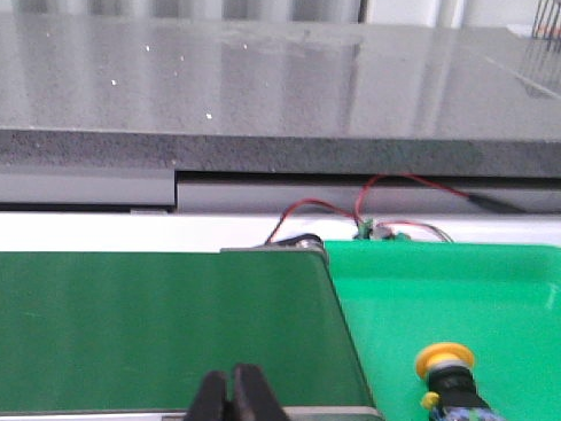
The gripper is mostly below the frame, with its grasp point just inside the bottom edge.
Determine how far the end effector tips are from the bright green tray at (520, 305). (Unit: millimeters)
430

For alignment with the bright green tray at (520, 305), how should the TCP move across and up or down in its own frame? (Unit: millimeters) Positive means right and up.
238, -132

